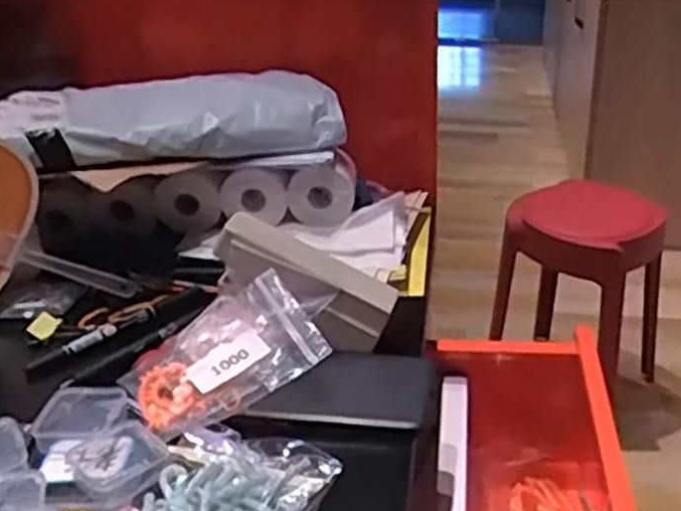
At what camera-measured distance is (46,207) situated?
72.2 cm

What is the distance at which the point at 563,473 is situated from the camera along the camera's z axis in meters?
0.691

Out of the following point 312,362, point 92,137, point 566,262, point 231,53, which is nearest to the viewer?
point 312,362

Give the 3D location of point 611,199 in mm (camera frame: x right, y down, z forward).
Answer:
(499, -103, 1406)

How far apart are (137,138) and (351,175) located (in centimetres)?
17.9

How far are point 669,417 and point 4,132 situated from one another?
1.335m

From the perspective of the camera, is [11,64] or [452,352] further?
[11,64]

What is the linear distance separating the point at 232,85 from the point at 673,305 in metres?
1.482

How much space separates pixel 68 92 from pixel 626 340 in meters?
1.386

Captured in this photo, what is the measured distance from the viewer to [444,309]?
1.800 metres

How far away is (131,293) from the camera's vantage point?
64.5 centimetres

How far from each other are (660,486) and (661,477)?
0.022 m

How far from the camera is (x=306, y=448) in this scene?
43.9 cm

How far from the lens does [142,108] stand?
0.651m

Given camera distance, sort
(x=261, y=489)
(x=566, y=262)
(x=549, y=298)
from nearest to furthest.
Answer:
1. (x=261, y=489)
2. (x=566, y=262)
3. (x=549, y=298)

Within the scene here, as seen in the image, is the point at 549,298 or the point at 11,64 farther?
the point at 549,298

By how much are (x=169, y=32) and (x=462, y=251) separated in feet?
4.391

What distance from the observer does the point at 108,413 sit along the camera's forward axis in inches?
20.17

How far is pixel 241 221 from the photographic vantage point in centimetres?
55.3

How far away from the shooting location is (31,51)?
74.5 centimetres

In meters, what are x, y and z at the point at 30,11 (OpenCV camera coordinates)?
(-0.275, -0.219, 0.744)

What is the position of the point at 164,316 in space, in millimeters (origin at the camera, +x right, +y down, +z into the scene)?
(-129, 45, 613)
